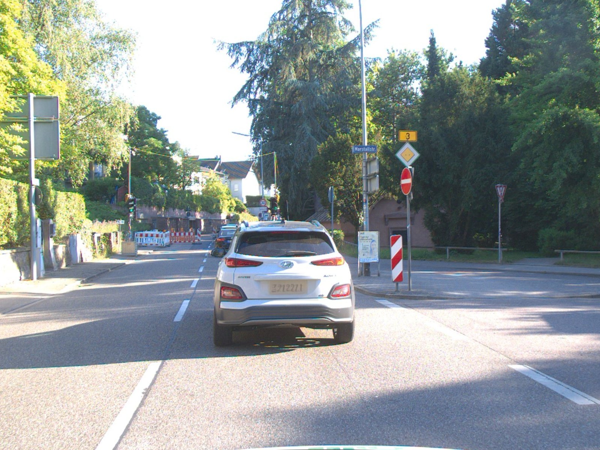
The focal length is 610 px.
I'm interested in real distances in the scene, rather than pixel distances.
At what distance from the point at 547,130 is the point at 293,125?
131ft

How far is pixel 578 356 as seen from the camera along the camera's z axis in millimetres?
7077

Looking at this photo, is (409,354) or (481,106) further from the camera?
(481,106)

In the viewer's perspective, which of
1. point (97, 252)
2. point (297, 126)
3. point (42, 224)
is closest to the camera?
point (42, 224)

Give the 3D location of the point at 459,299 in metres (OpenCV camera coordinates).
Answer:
(3.36, 1.51, 12.65)

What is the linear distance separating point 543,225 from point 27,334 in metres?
42.7

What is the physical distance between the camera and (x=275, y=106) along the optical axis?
55296mm

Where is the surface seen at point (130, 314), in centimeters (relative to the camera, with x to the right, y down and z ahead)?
(-309, 156, 1120)

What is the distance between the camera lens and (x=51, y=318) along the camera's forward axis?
1107 cm

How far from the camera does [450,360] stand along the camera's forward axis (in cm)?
684

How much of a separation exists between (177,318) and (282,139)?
46608 millimetres

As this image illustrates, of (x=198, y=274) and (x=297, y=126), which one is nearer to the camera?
(x=198, y=274)

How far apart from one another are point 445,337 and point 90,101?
71.9ft

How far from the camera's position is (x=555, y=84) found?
82.7 feet

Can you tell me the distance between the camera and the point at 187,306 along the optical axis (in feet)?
39.1

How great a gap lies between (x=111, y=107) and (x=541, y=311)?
20.2 meters

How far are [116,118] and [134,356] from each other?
788 inches

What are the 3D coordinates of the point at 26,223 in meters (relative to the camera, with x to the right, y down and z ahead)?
(-8.90, -0.04, 20.07)

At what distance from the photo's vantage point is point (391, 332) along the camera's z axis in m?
8.53

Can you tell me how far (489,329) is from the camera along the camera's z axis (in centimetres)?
891

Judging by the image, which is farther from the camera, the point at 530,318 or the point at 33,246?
the point at 33,246

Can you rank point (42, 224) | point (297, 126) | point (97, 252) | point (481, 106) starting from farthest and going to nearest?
point (297, 126) > point (97, 252) > point (481, 106) > point (42, 224)

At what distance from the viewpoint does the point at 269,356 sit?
6885 millimetres
